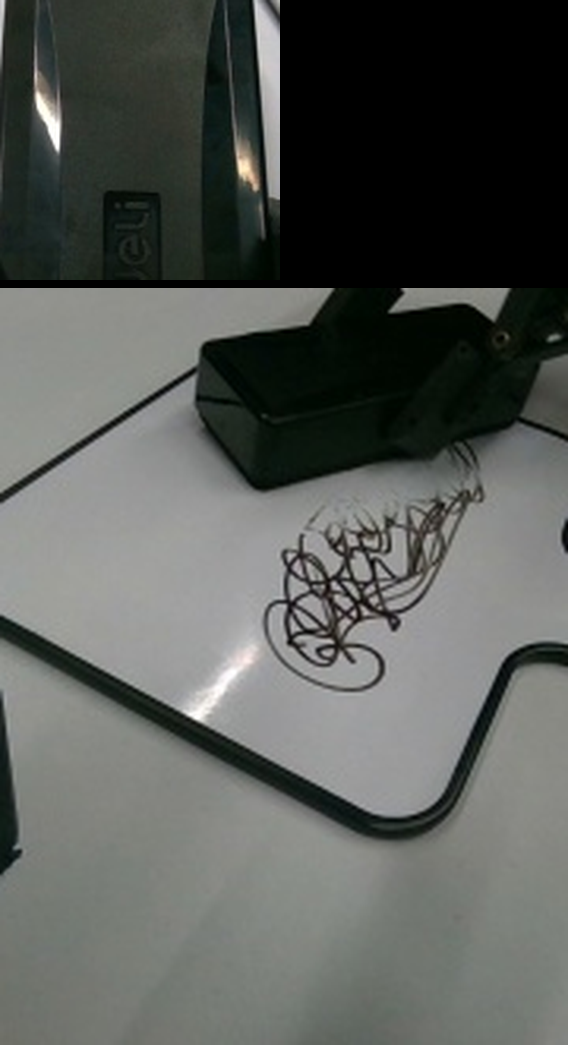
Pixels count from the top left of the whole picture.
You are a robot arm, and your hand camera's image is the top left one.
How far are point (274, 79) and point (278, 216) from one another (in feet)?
0.21

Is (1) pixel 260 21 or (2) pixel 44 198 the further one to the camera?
(1) pixel 260 21

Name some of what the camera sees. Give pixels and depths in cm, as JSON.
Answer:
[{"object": "eraser", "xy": [122, 147], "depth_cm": 8.0}]

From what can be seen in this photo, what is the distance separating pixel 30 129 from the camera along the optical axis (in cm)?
7.9

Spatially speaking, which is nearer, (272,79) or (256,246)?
(256,246)

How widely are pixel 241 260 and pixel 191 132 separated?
0.85 inches

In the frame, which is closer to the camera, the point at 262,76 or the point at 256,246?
the point at 256,246

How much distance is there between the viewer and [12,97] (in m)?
0.08

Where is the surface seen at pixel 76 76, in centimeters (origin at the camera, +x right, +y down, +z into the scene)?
(-1.1, -1.0, 8.3)

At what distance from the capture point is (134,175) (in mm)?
79

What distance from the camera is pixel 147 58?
8.5 centimetres

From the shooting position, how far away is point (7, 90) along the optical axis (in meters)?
0.08

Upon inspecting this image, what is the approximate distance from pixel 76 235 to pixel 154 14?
40mm

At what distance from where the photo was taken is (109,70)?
8.4cm

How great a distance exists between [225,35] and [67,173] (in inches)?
1.42

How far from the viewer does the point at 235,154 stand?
8.2 cm

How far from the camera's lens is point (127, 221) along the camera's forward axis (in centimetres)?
7.6

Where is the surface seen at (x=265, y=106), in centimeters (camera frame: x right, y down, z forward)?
(3.1, -0.8, 13.6)
